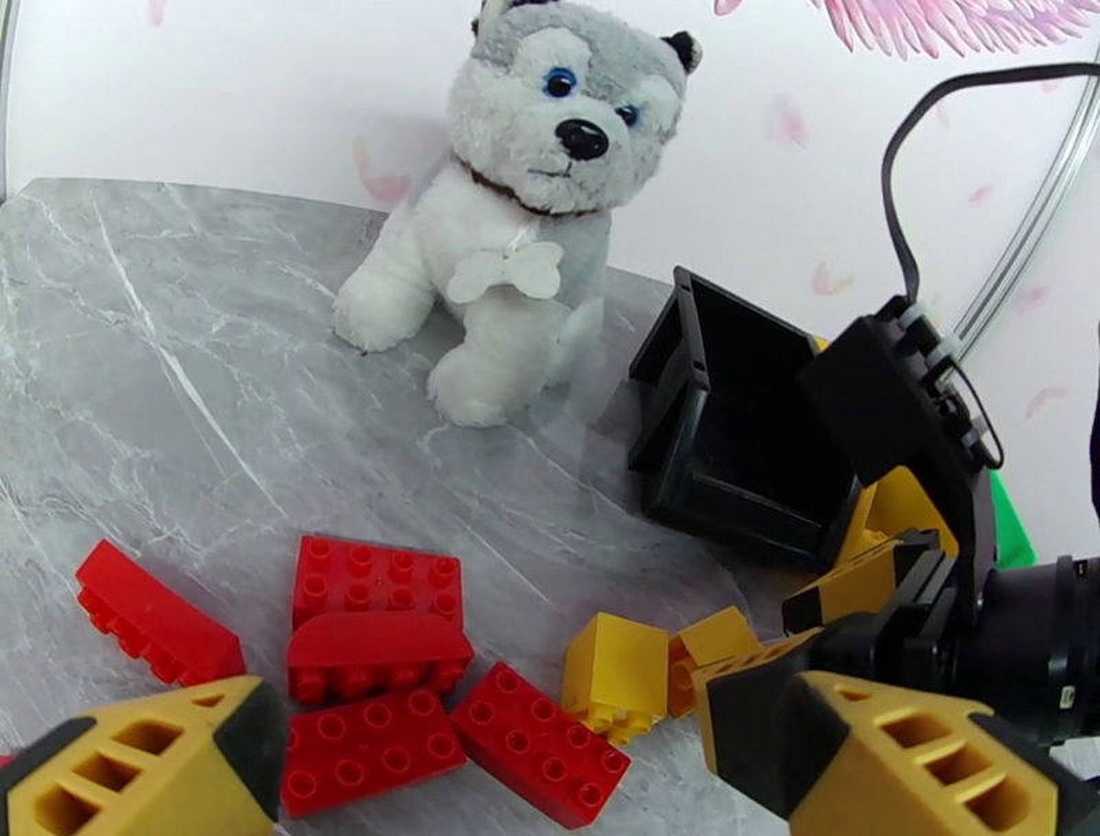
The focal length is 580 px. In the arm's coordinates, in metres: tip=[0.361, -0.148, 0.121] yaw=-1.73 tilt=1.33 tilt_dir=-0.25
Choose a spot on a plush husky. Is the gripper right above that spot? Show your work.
Plush husky: pixel (567, 96)
Going straight down, the gripper lands at: (419, 806)
Offset right in the picture ≈ -0.010 m (as if seen from straight overhead; perspective puts the point's pixel right of the landing spot)
Offset up in the picture ≈ 0.213 m
Picture right, in the arm's axes = (cos(yaw), sin(yaw)) = (cos(-1.73), sin(-1.73)) = (-0.159, -0.987)
Picture up, in the arm's axes = (-sin(yaw), cos(yaw)) = (0.987, -0.159)
Move = offset right * picture right + offset up * picture up = -0.010 * (-0.159, -0.987) + 0.213 * (0.987, -0.159) = (0.212, -0.024) m
New position = tip + move = (0.361, -0.148) + (0.212, -0.024) = (0.573, -0.172) m
Distance to move = sqrt(0.212^2 + (-0.024)^2) = 0.213 m
Lined up (within 0.02 m)? 0.213 >= 0.02, so no
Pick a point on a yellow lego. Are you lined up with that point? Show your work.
Yellow lego: pixel (616, 660)
Going straight down, the gripper lands at: (419, 806)
Offset right in the picture ≈ 0.063 m
Offset up in the picture ≈ 0.057 m
Picture right, in the arm's axes = (cos(yaw), sin(yaw)) = (cos(-1.73), sin(-1.73)) = (-0.159, -0.987)
Picture up, in the arm's axes = (-sin(yaw), cos(yaw)) = (0.987, -0.159)
Move = offset right * picture right + offset up * picture up = 0.063 * (-0.159, -0.987) + 0.057 * (0.987, -0.159) = (0.046, -0.071) m
New position = tip + move = (0.361, -0.148) + (0.046, -0.071) = (0.407, -0.219) m
Distance to move = sqrt(0.046^2 + (-0.071)^2) = 0.085 m
Lined up (within 0.02 m)? 0.085 >= 0.02, so no
